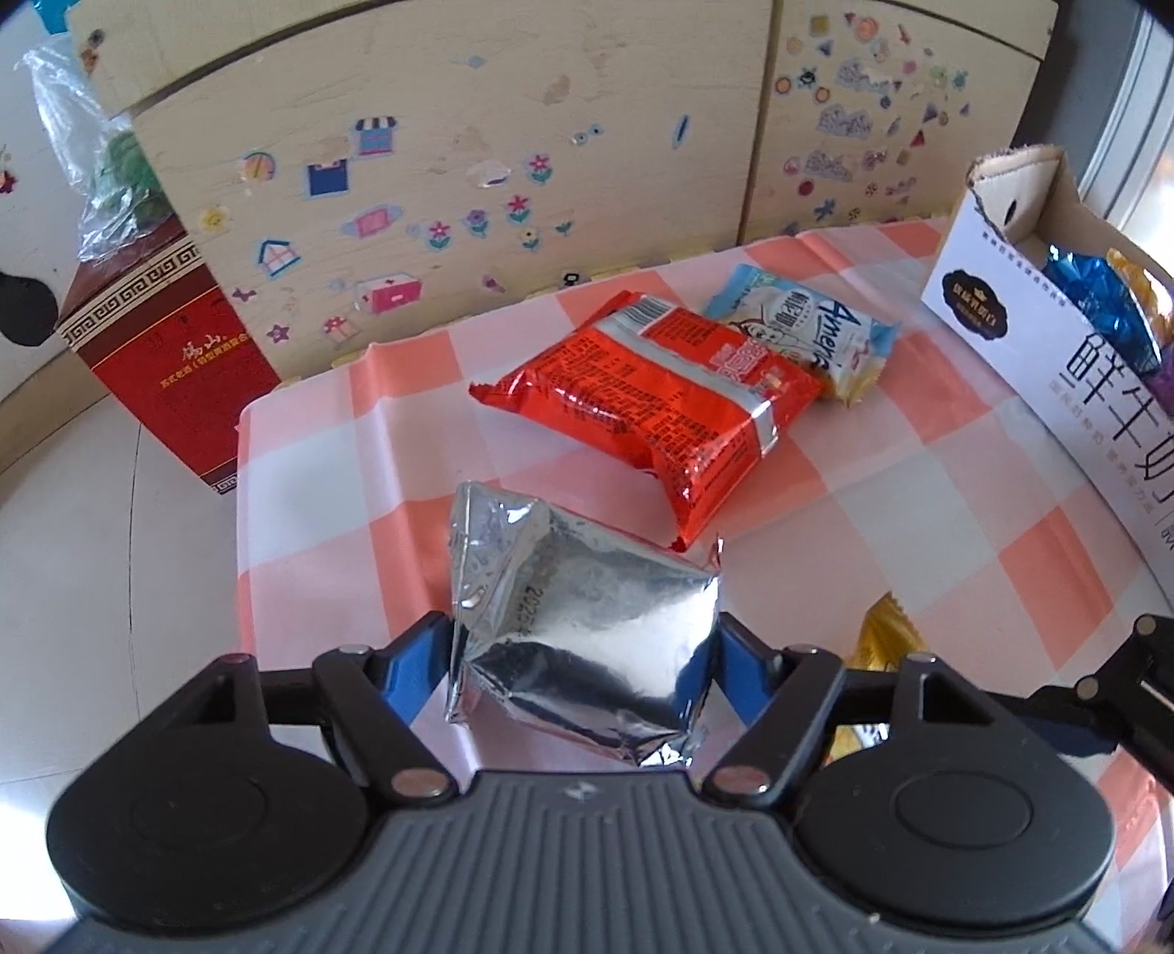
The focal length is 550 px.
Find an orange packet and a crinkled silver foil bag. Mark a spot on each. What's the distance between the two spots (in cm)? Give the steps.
Orange packet: at (658, 385), depth ≈ 18.2 cm
Crinkled silver foil bag: at (585, 627), depth ≈ 12.3 cm
Gap across the image ≈ 7.2 cm
Depth gap = 18.2 - 12.3 = 5.9 cm
Total distance = sqrt(gap across the image^2 + depth gap^2) = sqrt(7.2^2 + 5.9^2) = 9.3 cm
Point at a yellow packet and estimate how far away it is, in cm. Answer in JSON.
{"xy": [886, 637], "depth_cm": 13.2}
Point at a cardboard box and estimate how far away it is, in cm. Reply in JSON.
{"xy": [968, 296], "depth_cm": 20.7}
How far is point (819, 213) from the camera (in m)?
0.284
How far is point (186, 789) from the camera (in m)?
0.048
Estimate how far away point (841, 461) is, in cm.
19.5
